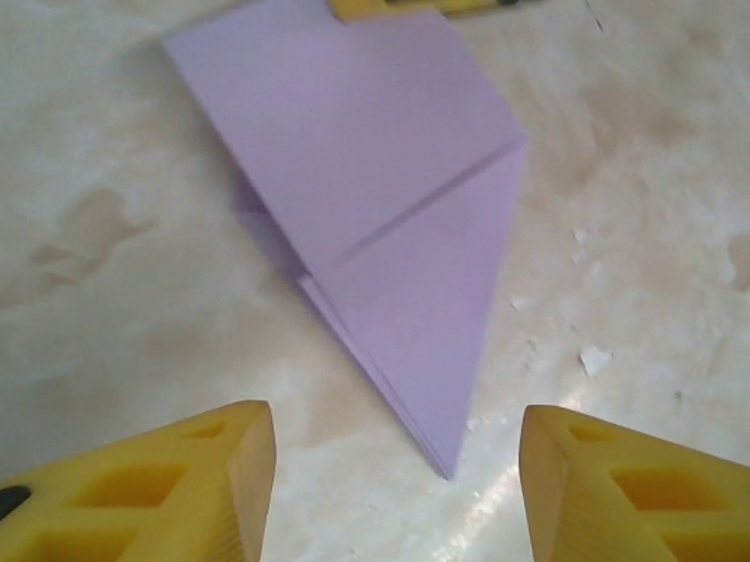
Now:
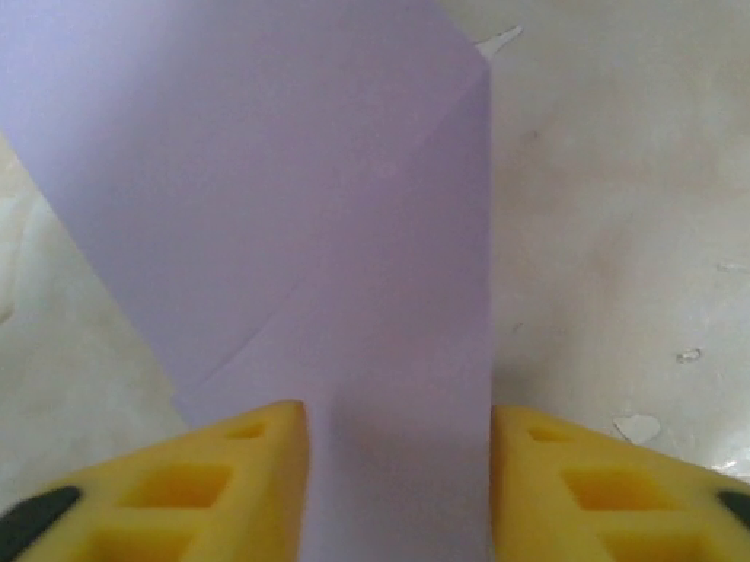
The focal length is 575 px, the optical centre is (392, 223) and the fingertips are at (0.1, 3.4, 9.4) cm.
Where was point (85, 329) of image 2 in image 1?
[220, 239]
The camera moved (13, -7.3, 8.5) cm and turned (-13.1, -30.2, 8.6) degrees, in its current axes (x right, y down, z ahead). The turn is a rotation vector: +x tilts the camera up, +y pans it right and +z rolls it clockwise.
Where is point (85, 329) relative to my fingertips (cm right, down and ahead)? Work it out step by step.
Same point in image 1: (220, 239)
Lens distortion: small
With the camera's turn undone = (220, 239) rotated by (13.1, 30.2, -8.6) degrees = (525, 107)
Parallax in x = 525 − 85 = 440 px
Pixels from centre = 525 − 392 = 133 px
Depth = (focal length × move right − pixels from centre × move ahead) ÷ parallax = (575 × 13 − 133 × 8.5) ÷ 440 = (7475 − 1130.5) ÷ 440 = 6344.5 ÷ 440 = 14.4 cm
Right of the camera = (x − centre x) × depth ÷ focal length = (85 − 392) × 14.4 ÷ 575 = -7.7 cm
Down from the camera = (y − centre y) × depth ÷ focal length = (329 − 223) × 14.4 ÷ 575 = 2.7 cm
From the fingertips = (right, down, depth) − fingertips = (-7.7, 2.7, 14.4) − (0.1, 3.4, 9.4) = (-7.8, -0.7, 5.0) cm
Between the fingers? no
